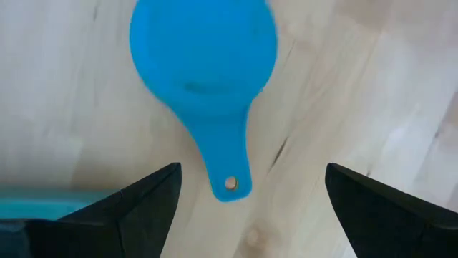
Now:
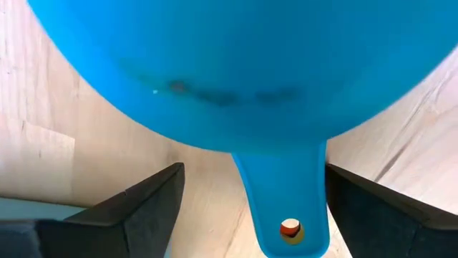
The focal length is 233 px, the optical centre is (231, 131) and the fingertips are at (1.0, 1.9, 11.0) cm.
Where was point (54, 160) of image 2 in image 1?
[62, 156]
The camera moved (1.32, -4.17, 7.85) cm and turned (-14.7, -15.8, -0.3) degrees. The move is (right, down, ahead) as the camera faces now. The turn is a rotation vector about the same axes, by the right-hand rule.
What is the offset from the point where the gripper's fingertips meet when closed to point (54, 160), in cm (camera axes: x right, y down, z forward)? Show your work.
Same point in image 1: (62, 156)
Lens distortion: small
Corrected for the turn = (62, 156) rotated by (14.7, 15.8, 0.3) degrees = (145, 96)
Parallax in x = 145 - 54 = 91 px
Pixels from centre = 145 - 231 = -86 px
Depth = (focal length * move right - pixels from centre * move ahead) / parallax = (233 * 1.32 - (-86) * 7.85) / 91 = (307.56 - (-675.1)) / 91 = 982.66 / 91 = 10.8 cm
Right of the camera = (x - centre x) * depth / focal length = (54 - 231) * 10.8 / 233 = -8.2 cm
Down from the camera = (y - centre y) * depth / focal length = (160 - 131) * 10.8 / 233 = 1.3 cm
Offset = (right, down, depth) - fingertips = (-8.2, 1.3, 10.8) - (1.0, 1.9, 11.0) = (-9.2, -0.6, -0.2) cm
Between the fingers? no
